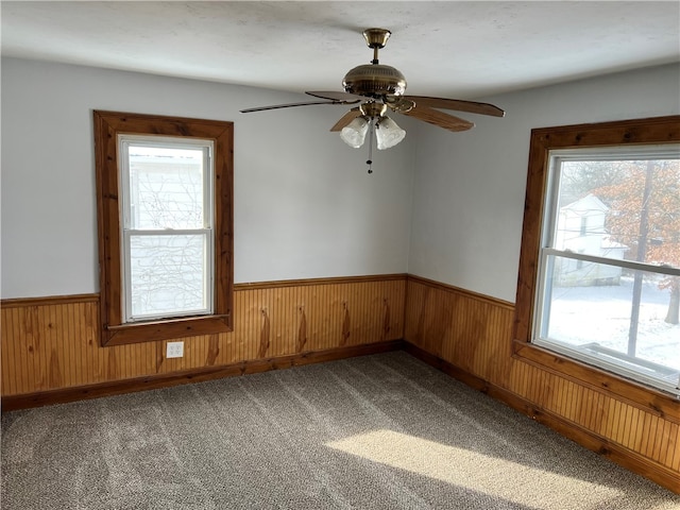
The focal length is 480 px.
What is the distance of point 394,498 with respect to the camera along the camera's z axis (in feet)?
8.29

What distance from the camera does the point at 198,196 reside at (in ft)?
12.3

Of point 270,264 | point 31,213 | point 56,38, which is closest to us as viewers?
point 56,38

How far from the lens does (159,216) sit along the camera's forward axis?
3.62 metres

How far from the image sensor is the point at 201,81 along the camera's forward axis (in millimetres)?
3611

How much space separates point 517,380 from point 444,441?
0.86 meters

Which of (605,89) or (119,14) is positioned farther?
(605,89)

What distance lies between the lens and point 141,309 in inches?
144

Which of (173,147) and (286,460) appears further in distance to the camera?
(173,147)

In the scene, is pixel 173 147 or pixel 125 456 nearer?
pixel 125 456

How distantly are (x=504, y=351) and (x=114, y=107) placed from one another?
11.0 ft

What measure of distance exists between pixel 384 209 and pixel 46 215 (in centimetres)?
275

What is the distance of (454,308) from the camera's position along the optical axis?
13.8 ft

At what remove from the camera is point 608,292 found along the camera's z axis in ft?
10.1

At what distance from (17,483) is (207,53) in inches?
99.9

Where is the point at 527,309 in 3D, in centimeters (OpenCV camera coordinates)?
(137, 40, 353)

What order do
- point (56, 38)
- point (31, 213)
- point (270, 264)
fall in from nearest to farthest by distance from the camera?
point (56, 38)
point (31, 213)
point (270, 264)

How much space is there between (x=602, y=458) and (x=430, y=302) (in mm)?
1884

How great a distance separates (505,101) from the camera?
3.65 meters

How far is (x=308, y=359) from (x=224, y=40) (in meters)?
2.81

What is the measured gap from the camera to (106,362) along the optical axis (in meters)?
3.56

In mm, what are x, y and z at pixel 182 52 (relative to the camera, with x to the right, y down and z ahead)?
(-901, -1155, 2766)

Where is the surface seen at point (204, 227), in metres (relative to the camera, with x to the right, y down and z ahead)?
(-1.06, -0.21, 3.80)
